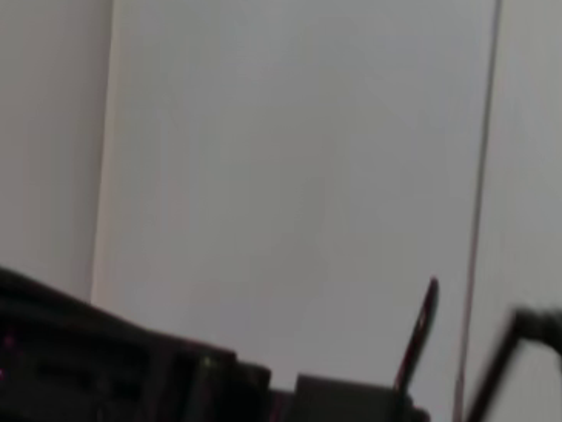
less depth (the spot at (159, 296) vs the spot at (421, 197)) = the spot at (421, 197)
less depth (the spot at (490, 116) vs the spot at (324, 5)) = the spot at (490, 116)
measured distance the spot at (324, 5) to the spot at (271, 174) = 11 cm
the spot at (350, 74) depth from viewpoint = 52 cm
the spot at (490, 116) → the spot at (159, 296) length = 31 cm
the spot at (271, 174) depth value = 57 cm
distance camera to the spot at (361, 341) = 52 cm
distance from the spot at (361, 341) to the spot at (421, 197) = 9 cm
